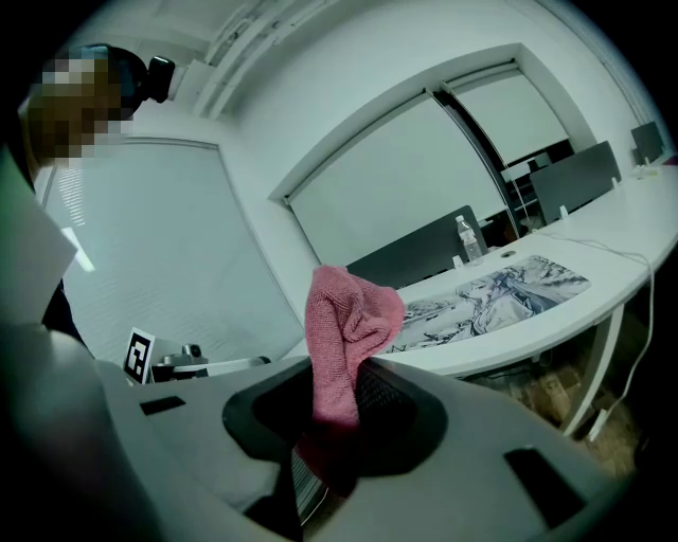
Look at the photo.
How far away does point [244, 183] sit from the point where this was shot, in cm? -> 100 centimeters
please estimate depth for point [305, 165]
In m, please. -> 1.00 meters
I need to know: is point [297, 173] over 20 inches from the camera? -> yes
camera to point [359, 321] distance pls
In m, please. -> 0.10 meters
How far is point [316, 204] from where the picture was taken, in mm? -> 1147 millimeters
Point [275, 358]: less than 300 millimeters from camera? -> no
